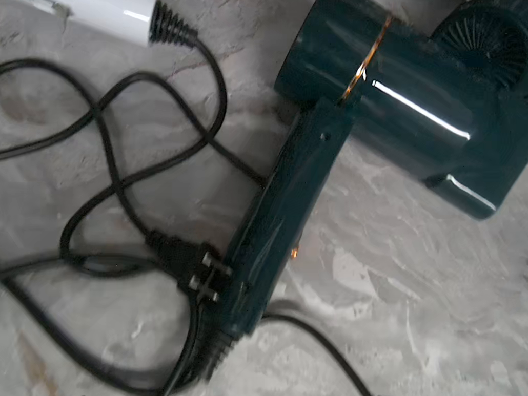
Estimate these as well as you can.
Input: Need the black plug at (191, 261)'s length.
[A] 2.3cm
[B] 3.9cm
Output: B
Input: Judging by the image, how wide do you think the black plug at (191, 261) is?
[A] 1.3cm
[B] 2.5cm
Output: B
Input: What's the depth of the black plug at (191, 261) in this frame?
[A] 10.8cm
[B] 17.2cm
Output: B
